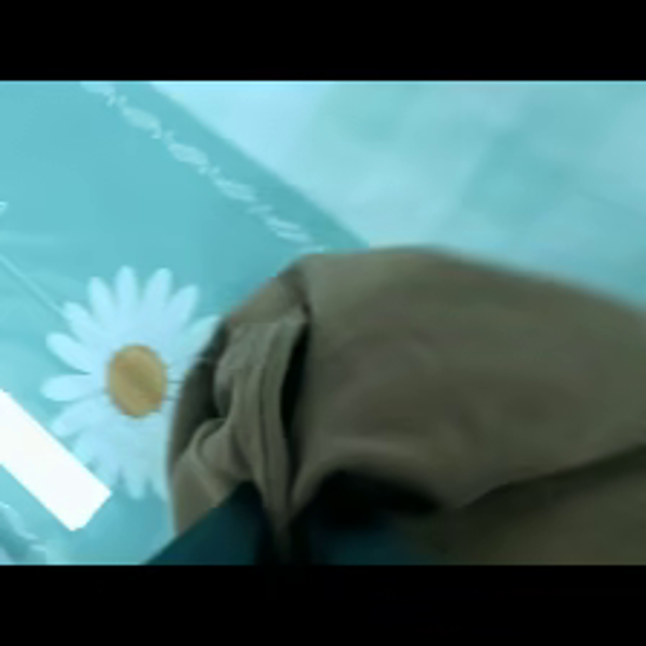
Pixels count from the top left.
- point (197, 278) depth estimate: 34.7 centimetres
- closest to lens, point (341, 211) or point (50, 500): point (341, 211)
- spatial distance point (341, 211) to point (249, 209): 4.9 centimetres
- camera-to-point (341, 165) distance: 32.1 centimetres
